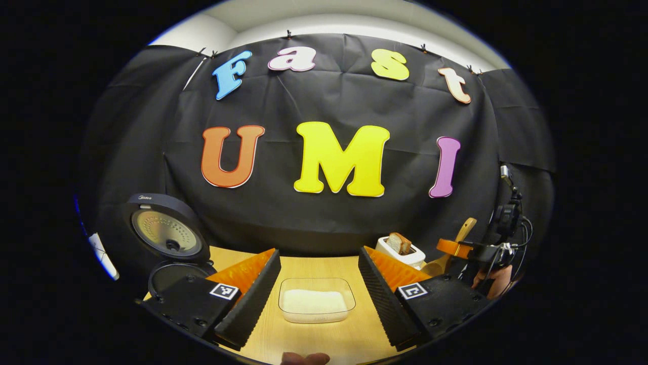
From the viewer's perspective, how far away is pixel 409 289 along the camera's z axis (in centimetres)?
6.1

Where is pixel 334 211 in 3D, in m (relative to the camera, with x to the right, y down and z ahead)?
(0.042, 0.109, 0.572)

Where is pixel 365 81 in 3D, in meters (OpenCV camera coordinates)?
(0.168, -0.466, 0.497)

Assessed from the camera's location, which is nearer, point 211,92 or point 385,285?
point 385,285

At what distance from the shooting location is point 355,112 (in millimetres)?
515

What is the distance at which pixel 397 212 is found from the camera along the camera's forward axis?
1.868 feet

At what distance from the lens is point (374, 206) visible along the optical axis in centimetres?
56.6

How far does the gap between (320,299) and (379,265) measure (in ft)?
1.39

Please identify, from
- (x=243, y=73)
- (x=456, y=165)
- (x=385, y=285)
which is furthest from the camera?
(x=243, y=73)

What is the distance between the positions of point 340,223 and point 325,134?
36.6cm

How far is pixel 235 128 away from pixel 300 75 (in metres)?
0.38

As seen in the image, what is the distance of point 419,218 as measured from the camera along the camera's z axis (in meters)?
0.56

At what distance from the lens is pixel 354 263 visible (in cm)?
59.5

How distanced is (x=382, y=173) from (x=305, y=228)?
0.36 m

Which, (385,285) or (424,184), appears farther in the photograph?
(424,184)

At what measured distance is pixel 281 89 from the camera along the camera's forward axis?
0.54 meters

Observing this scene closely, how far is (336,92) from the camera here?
1.682 ft

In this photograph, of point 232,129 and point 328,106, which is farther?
point 232,129

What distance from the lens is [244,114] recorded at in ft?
1.89

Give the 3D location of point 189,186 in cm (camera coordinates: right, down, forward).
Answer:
(-63.7, 0.7, 57.0)

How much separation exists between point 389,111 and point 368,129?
13.1 centimetres

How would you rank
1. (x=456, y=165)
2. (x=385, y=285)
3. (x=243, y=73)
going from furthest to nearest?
1. (x=243, y=73)
2. (x=456, y=165)
3. (x=385, y=285)

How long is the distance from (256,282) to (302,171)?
496 mm
